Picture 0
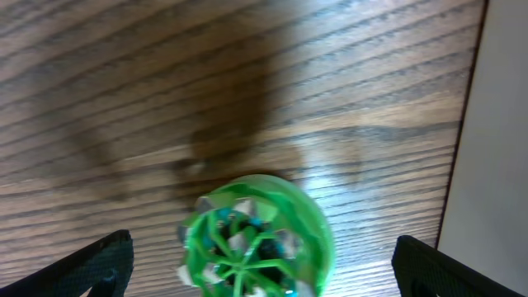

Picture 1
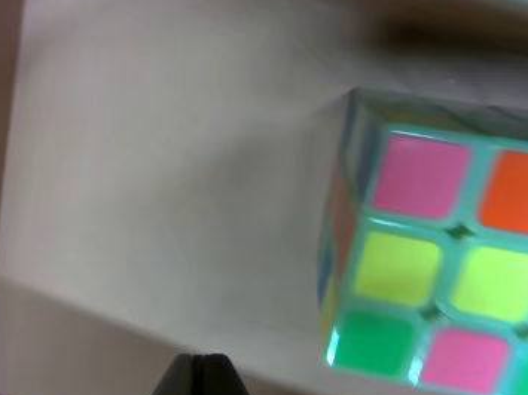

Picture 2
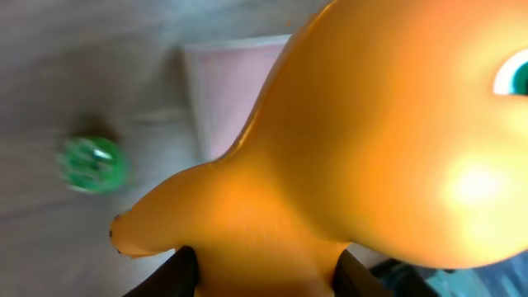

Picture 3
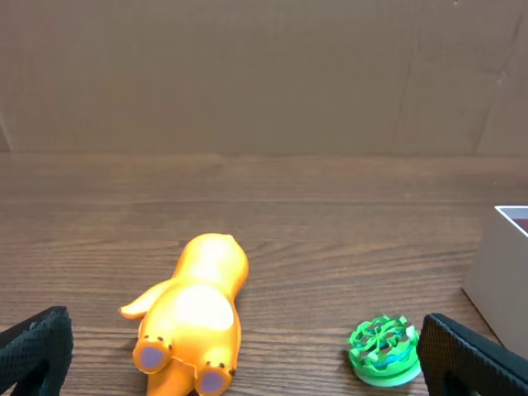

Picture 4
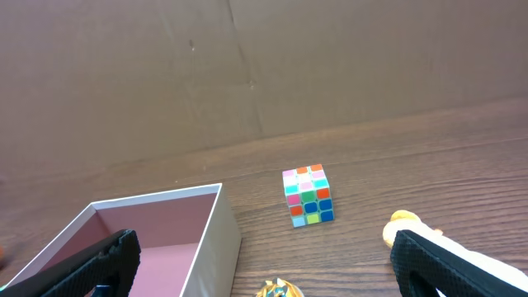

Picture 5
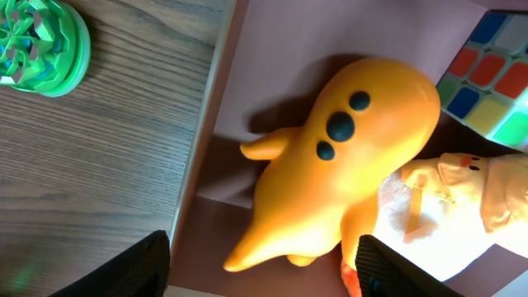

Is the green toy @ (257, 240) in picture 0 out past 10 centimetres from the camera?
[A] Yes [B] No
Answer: B
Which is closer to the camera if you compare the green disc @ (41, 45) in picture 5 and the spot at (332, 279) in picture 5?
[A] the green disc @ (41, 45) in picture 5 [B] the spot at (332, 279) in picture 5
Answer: A
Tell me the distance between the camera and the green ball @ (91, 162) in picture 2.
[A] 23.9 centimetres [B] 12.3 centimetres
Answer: A
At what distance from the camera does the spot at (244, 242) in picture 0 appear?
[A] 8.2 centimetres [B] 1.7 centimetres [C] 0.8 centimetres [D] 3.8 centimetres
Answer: A
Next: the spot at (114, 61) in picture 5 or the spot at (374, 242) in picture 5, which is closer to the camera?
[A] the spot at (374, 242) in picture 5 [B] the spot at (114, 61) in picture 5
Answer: A
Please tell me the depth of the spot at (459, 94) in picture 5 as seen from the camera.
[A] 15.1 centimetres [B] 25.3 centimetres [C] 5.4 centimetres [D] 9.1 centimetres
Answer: A
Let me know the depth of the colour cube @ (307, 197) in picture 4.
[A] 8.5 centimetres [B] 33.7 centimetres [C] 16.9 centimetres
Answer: B
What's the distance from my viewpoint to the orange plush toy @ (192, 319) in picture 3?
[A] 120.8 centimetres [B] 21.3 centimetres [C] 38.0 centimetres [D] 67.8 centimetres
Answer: B
